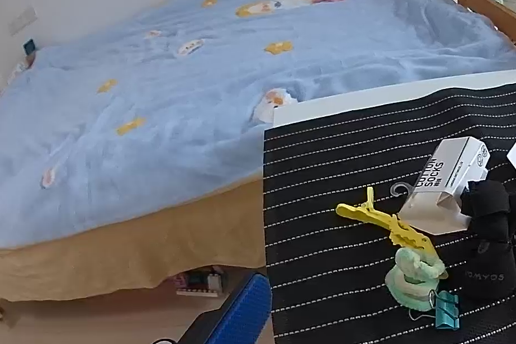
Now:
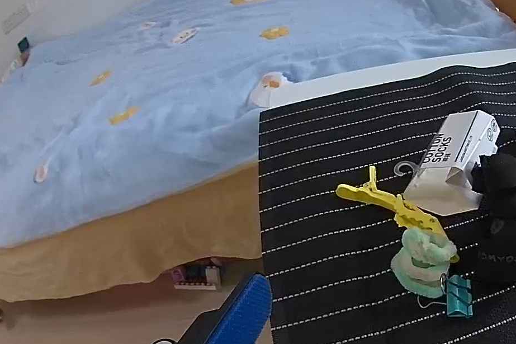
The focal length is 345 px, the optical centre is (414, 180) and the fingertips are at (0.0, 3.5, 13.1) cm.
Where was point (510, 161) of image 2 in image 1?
[497, 187]
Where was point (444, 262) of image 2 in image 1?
[433, 278]
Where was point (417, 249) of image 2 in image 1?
[408, 267]
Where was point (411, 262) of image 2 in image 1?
[403, 278]
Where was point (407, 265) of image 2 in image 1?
[399, 281]
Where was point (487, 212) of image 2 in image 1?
[475, 233]
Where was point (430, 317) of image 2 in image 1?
[420, 329]
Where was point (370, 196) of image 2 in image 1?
[367, 215]
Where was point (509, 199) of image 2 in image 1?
[494, 224]
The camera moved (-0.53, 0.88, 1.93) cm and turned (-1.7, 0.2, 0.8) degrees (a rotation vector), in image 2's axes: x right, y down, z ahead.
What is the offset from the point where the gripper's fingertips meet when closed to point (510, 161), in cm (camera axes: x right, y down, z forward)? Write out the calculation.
In image 1: (497, 187)
Lens distortion: small
With the camera's turn undone = (497, 187) rotated by (1.7, -0.2, -0.8) degrees = (496, 176)
Shift in y = 176 - 161 = 15 px
Pixels from centre = 176 - 180 = -4 px
Depth = (focal length * move down - pixels from centre * move ahead) / shift = (345 * 0.88 - (-4) * 1.93) / 15 = (303.6 - (-7.72)) / 15 = 311.32 / 15 = 20.8 cm
Right of the camera ≈ 6.0 cm
Down from the camera ≈ -1.2 cm
Offset = (right, down, depth) - fingertips = (6.0, -1.2, 20.8) - (0.0, 3.5, 13.1) = (6.0, -4.7, 7.7) cm
Between the fingers? no
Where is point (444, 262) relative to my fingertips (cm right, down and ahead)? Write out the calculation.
In image 1: (433, 278)
Lens distortion: small
With the camera's turn undone = (433, 278) rotated by (1.7, -0.2, -0.8) degrees = (433, 267)
Shift in x = 433 - 444 = -11 px
Pixels from centre = 433 - 414 = 19 px
Depth = (focal length * move right - pixels from centre * move ahead) / shift = (345 * (-0.53) - 19 * 1.93) / (-11) = (-182.85 - 36.67) / (-11) = -219.52 / (-11) = 20.0 cm
Right of the camera = (x - centre x) * depth / focal length = (444 - 414) * 20.0 / 345 = 1.7 cm
Down from the camera = (y - centre y) * depth / focal length = (262 - 180) * 20.0 / 345 = 4.8 cm
Offset = (right, down, depth) - fingertips = (1.7, 4.8, 20.0) - (0.0, 3.5, 13.1) = (1.7, 1.3, 6.9) cm
Between the fingers? no
